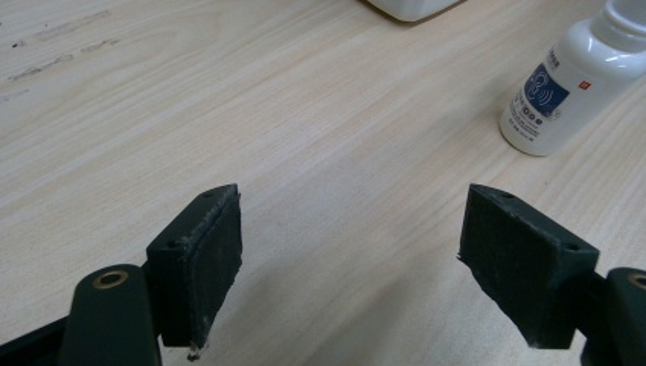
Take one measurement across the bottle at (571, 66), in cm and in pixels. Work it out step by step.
Actual size ≈ 3.0 cm
Edge pixels: (553, 45), (606, 106)
Size in the image = √((606 - 553)² + (106 - 45)²) = 81 px
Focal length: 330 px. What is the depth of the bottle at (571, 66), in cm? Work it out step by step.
Distance = focal length × actual size / size in the image = 330 × 3.0 / 81 = 12.2 cm
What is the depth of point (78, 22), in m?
0.184
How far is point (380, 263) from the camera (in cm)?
12.7
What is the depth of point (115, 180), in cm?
13.6
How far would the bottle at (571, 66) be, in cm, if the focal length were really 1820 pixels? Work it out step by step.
Distance = focal length × actual size / size in the image = 1820 × 3.0 / 81 = 67.4 cm
